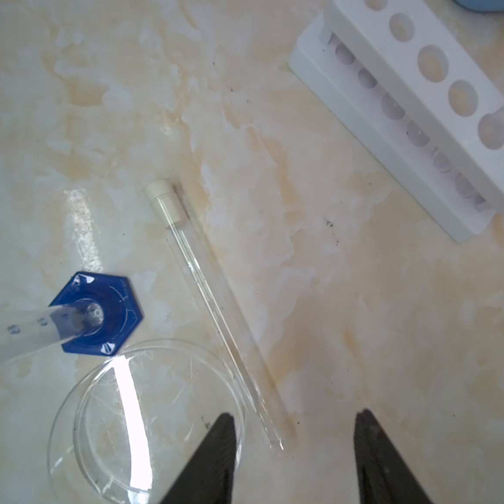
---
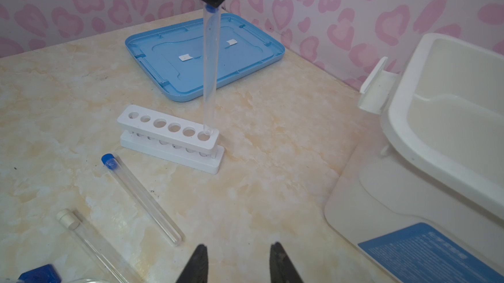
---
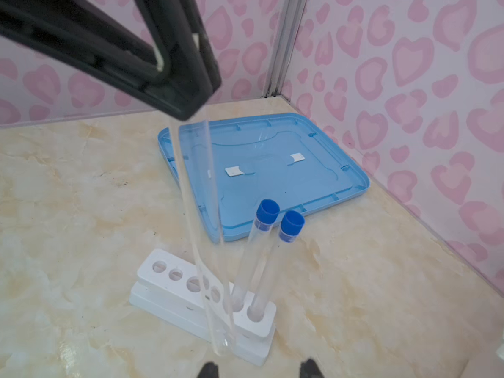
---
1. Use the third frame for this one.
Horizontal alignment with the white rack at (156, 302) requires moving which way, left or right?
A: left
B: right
A
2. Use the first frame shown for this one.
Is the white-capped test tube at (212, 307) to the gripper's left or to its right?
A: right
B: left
B
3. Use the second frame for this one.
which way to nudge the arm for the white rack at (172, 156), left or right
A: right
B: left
B
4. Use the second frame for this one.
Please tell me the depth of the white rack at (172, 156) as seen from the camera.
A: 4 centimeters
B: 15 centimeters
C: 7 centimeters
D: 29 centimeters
D
